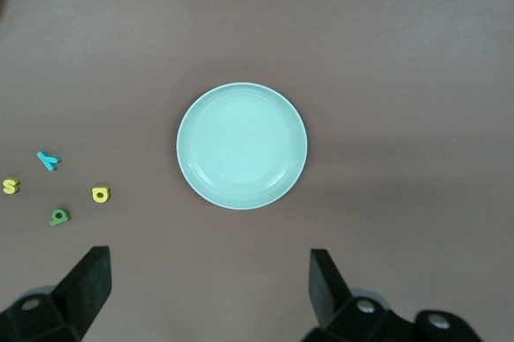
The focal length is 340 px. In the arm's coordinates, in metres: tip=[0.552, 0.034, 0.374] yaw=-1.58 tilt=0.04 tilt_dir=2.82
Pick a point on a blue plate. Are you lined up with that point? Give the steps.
Blue plate: at (242, 139)
Where the gripper would land: (229, 133)
Offset right in the picture ≈ 0.020 m
Offset up in the picture ≈ -0.010 m
Picture right, in the arm's axes = (cos(yaw), sin(yaw)) = (cos(-1.58), sin(-1.58)) = (-0.009, -1.000)
Picture up, in the arm's axes = (-sin(yaw), cos(yaw)) = (1.000, -0.009)
Move = offset right · picture right + offset up · picture up = 0.020 · (-0.009, -1.000) + (-0.010) · (1.000, -0.009) = (-0.010, -0.020) m
Target = tip + move = (0.552, 0.034) + (-0.010, -0.020) = (0.542, 0.014) m
Distance to move = √((-0.010)² + (-0.020)²) = 0.022 m
Lined up (within 0.02 m)? 0.022 ≥ 0.02, so no
